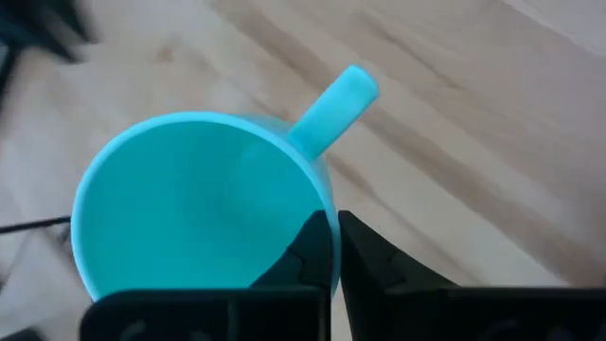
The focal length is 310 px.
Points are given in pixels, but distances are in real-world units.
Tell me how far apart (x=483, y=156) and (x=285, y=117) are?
0.18 metres

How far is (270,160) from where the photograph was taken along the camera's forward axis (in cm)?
14.7

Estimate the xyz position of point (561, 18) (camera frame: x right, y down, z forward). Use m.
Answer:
(0.189, -0.115, 0.225)

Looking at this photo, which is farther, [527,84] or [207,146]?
[527,84]

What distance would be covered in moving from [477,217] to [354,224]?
0.20m

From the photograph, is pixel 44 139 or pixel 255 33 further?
pixel 44 139

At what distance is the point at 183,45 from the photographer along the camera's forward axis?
13.34 inches

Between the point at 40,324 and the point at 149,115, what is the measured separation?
0.30 metres

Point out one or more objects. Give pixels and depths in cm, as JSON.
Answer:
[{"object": "handle", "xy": [333, 99], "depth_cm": 9.9}]

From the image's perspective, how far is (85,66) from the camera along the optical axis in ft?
1.28

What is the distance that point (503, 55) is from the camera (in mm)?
238

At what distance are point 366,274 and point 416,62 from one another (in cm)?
24.0

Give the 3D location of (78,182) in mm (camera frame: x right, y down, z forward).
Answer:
(-307, 12, 410)

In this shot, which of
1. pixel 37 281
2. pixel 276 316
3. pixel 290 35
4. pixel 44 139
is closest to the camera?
pixel 276 316

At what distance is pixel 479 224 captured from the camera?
251mm

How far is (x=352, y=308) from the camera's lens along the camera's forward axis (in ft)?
0.27

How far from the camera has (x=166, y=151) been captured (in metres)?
0.12

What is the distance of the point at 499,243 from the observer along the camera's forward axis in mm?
247
